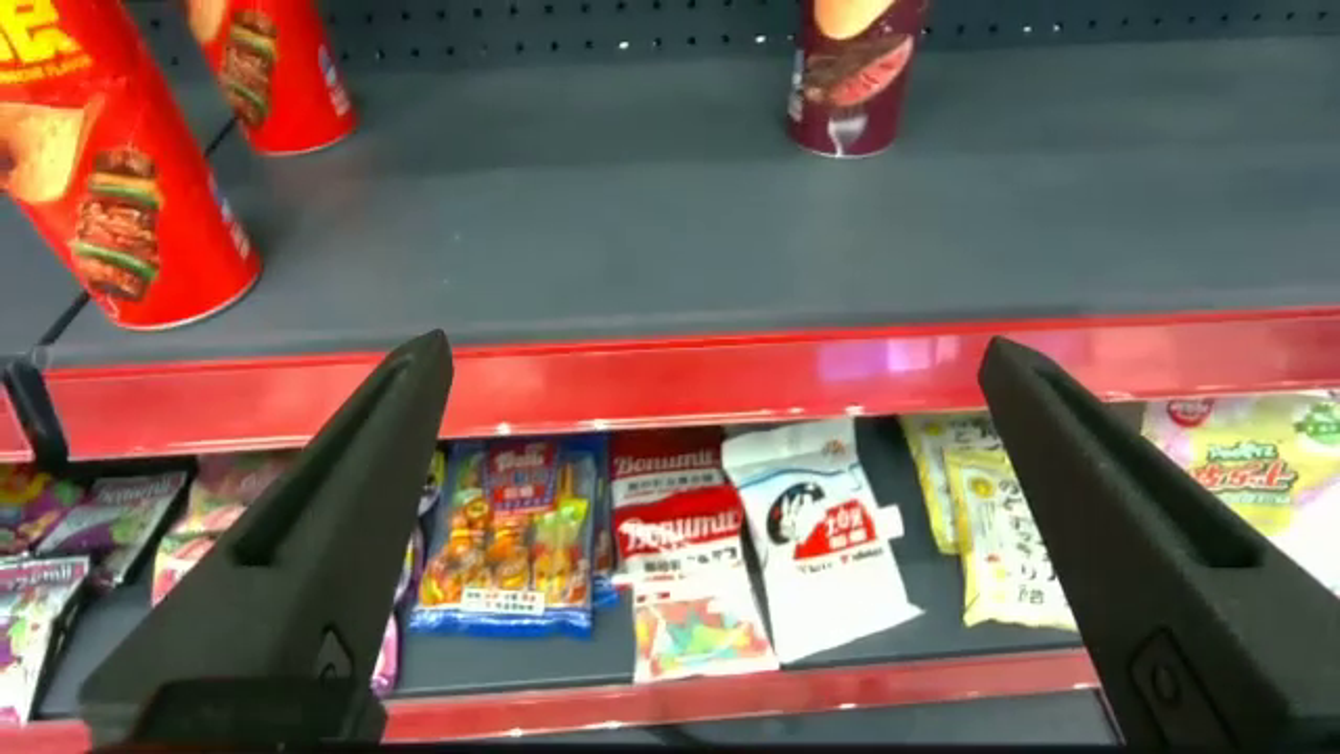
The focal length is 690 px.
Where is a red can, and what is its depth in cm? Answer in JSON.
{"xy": [258, 34], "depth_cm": 36.9}
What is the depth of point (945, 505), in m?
0.69
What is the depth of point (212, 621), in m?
0.07
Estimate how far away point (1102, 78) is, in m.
0.47
